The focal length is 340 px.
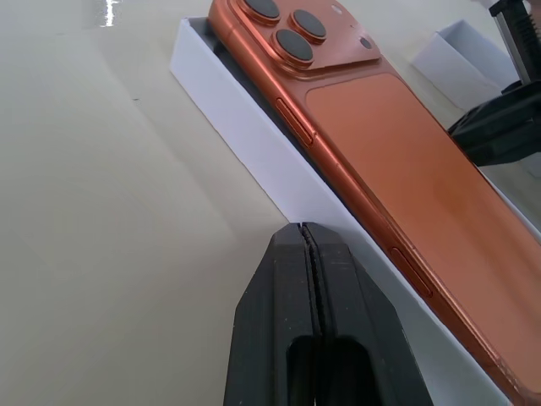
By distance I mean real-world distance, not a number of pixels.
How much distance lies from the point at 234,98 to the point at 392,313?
7.8 cm

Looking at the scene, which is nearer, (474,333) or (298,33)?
(474,333)

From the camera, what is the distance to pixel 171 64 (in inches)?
4.89

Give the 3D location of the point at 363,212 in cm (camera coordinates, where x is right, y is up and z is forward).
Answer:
(2.7, -0.2, 9.6)

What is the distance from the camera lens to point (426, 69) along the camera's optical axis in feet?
0.84

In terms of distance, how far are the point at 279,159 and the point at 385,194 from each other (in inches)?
1.30

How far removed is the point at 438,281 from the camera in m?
0.09

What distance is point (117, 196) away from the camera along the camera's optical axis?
0.09 metres

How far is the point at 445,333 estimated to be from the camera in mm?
88

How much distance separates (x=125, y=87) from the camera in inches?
4.44

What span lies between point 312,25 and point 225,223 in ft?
0.25

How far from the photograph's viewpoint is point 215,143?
119mm

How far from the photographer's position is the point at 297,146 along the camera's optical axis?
0.10 m

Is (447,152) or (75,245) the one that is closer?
(75,245)

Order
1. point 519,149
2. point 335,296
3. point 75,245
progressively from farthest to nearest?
point 519,149 > point 75,245 > point 335,296

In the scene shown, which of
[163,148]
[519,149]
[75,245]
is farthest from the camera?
[519,149]

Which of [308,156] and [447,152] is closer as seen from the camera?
[308,156]

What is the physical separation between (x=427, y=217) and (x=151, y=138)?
0.09 meters

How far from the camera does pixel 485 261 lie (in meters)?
0.11

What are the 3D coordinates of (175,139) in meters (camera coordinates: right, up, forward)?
(-0.032, 0.022, 0.112)

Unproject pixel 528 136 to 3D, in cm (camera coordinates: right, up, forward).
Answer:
(11.8, 3.1, 15.0)

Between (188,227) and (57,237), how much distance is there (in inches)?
1.28

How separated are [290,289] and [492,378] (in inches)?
2.55
